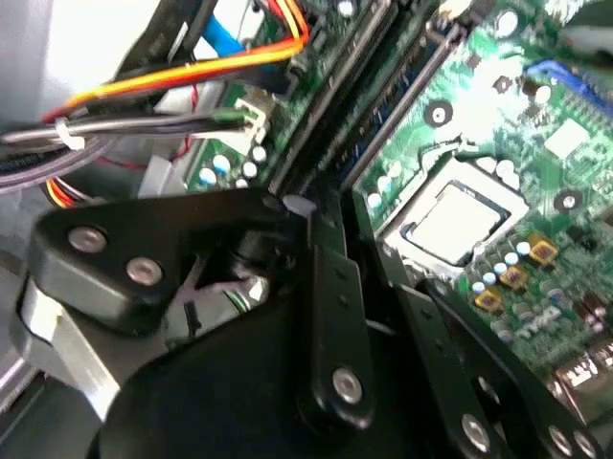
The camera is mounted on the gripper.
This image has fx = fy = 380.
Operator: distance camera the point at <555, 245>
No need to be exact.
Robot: The camera is 7 in from the point at <555, 245>.
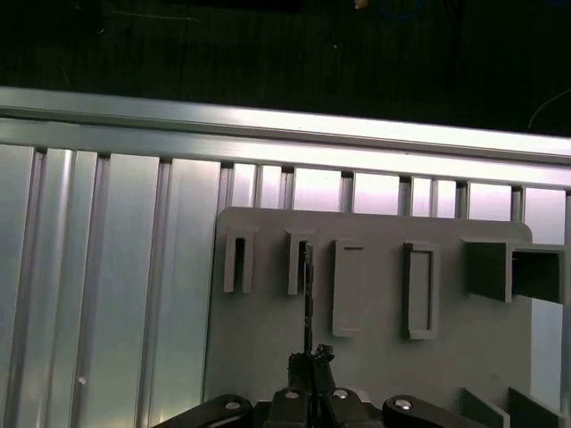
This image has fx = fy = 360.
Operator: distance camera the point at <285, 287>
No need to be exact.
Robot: The camera is 9 in from the point at <285, 287>.
